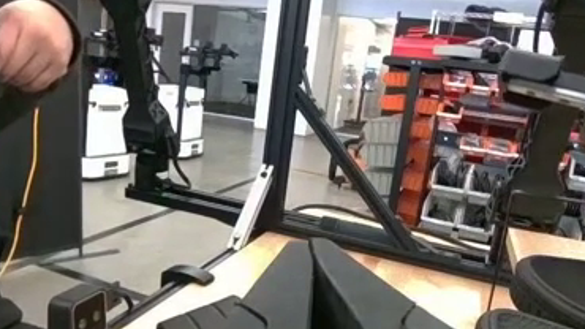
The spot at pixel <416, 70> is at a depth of 240.8 cm.
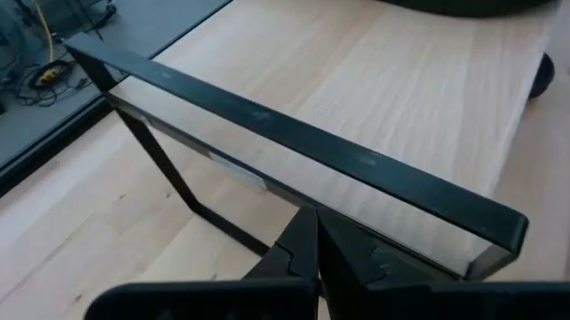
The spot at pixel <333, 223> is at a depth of 8.8 cm.
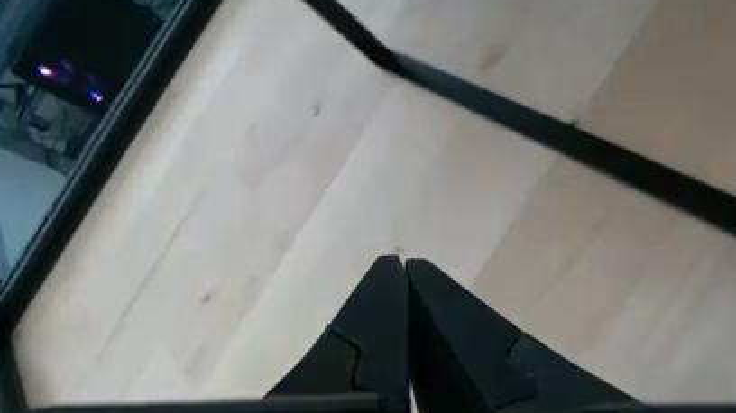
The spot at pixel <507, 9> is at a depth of 24.9 cm.
